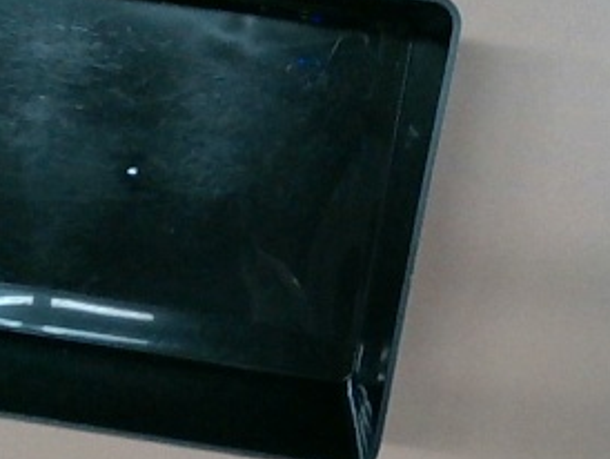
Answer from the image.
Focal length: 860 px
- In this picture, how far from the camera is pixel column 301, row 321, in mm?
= 533
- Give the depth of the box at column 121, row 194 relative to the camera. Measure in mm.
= 518
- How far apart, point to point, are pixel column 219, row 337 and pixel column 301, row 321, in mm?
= 53
